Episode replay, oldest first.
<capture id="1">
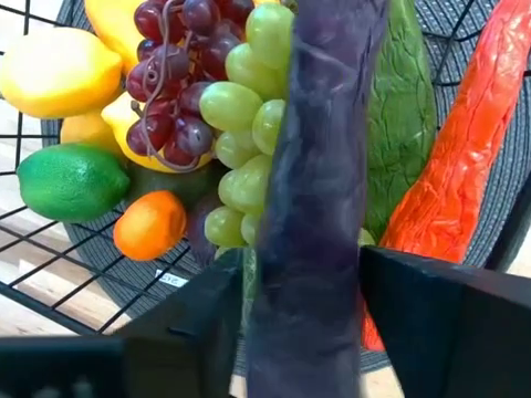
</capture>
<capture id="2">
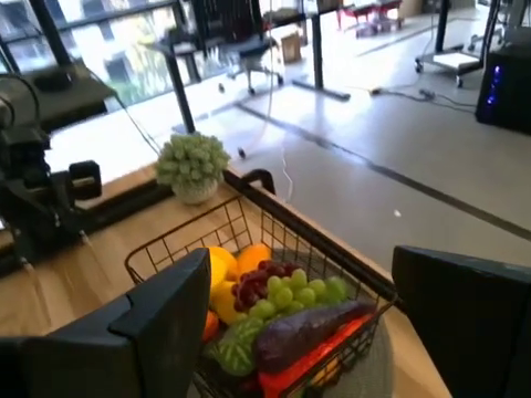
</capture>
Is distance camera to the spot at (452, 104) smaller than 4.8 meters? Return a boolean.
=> true
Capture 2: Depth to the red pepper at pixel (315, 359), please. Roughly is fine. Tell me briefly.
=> About 0.34 meters from the camera.
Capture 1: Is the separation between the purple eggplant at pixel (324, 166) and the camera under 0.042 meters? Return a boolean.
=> false
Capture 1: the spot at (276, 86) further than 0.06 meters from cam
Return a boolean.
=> true
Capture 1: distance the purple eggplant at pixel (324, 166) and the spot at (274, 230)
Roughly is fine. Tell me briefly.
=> Estimated: 0.02 meters.
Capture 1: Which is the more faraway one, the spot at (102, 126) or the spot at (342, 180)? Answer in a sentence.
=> It's the spot at (102, 126).
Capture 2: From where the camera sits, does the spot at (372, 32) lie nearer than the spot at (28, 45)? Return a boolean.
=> false
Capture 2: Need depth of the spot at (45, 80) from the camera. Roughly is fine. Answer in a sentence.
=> The camera is 1.12 meters from the spot at (45, 80).
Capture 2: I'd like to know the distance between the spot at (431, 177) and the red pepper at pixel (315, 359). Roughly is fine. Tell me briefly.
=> About 2.12 meters apart.
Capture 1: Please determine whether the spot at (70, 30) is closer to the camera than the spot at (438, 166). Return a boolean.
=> false
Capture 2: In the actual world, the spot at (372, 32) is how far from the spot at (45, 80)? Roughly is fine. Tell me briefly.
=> About 4.49 meters, straight-line.
